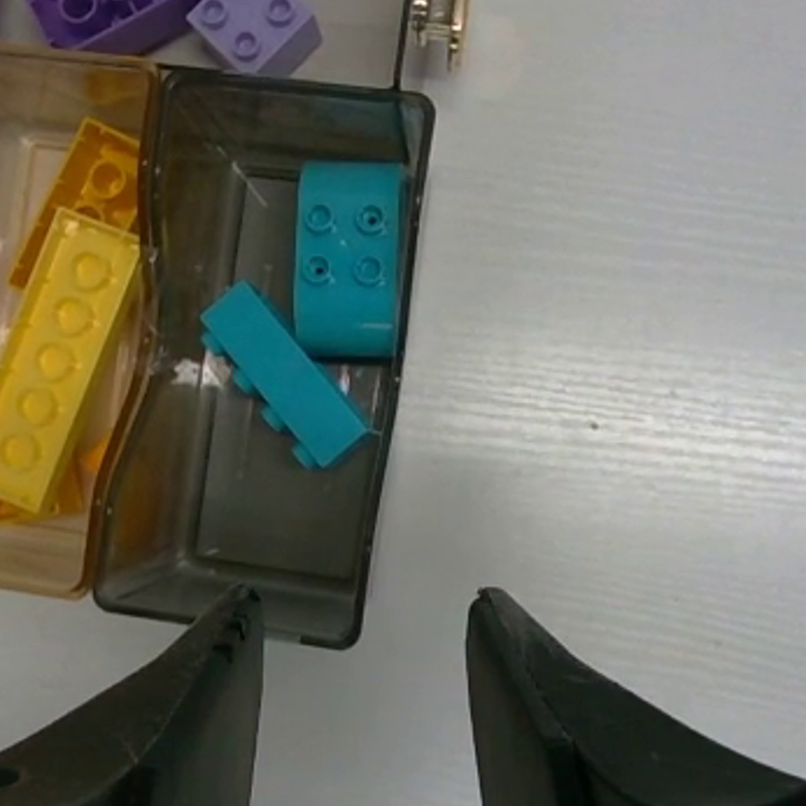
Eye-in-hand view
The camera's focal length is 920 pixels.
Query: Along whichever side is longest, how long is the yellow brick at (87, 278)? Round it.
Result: 10 centimetres.
